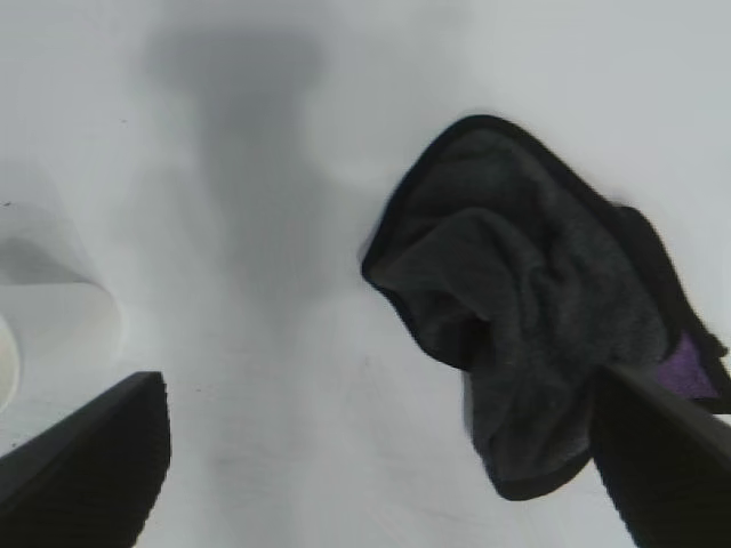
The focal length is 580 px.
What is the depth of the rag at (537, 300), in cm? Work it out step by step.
Physical size ~ 11.6 cm
Edge pixels: (441, 361), (652, 229)
Size in pixels = sqrt((652 - 441)**2 + (361 - 229)**2) = 249 px
Depth = focal length * physical size / size in pixels = 580 * 11.6 / 249 = 27.0 cm
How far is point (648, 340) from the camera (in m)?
0.266
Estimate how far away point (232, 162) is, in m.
0.324
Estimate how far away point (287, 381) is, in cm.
32.0
